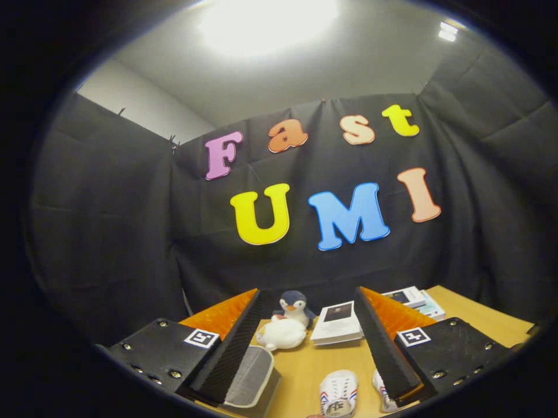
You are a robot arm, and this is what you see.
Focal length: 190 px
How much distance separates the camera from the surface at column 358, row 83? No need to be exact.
It's roughly 1631 mm from the lens.
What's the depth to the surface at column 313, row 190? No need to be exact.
I'd estimate 913 mm.
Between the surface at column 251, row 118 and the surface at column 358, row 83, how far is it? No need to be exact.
1575 mm or so.
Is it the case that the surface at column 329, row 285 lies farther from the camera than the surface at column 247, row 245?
No.
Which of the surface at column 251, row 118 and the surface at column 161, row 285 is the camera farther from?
That's the surface at column 251, row 118.
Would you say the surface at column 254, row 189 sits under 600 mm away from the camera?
No.
